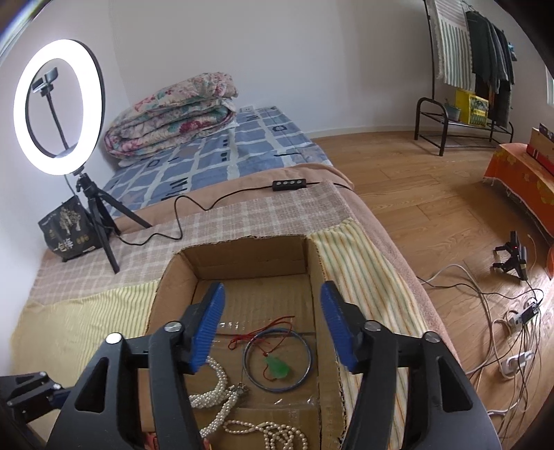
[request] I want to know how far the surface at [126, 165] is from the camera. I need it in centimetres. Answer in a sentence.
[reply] From the lens, the surface at [126, 165] is about 91.7 cm away.
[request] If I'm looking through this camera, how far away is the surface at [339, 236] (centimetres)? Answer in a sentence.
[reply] The estimated depth of the surface at [339, 236] from the camera is 29.5 cm.
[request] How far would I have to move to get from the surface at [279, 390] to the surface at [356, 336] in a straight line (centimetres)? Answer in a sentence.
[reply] Between the surface at [279, 390] and the surface at [356, 336], the distance is 14.9 cm.
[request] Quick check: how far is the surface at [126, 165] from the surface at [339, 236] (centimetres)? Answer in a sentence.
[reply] In the real scene, the surface at [126, 165] and the surface at [339, 236] are separated by 113.6 cm, point to point.
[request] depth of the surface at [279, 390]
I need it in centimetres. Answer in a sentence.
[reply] Looking through the camera, the surface at [279, 390] is about 16.2 cm away.
